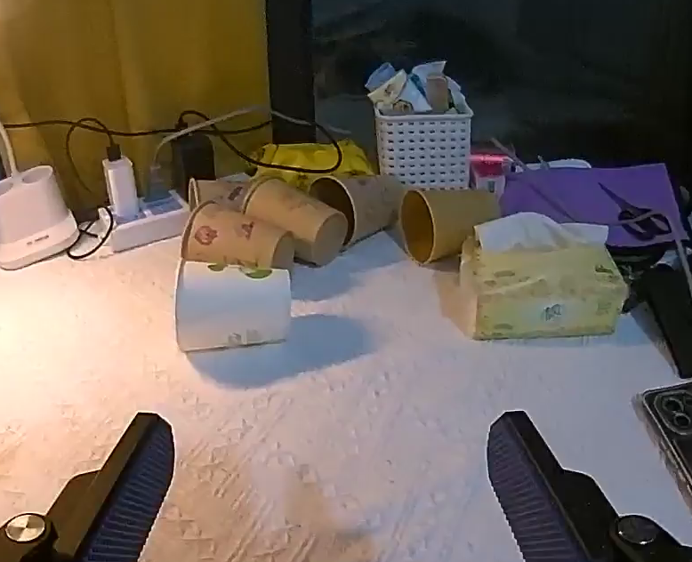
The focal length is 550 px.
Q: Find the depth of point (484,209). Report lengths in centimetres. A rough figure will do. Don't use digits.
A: Forty-nine centimetres.
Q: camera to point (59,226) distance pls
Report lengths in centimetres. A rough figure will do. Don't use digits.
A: Fifty-six centimetres.
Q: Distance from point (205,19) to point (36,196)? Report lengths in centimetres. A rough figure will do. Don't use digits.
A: Twenty-seven centimetres.
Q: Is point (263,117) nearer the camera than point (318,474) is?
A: No.
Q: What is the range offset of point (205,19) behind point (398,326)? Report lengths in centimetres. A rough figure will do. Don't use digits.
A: Nine centimetres.
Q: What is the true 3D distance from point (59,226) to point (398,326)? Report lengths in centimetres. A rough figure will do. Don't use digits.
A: Forty centimetres.
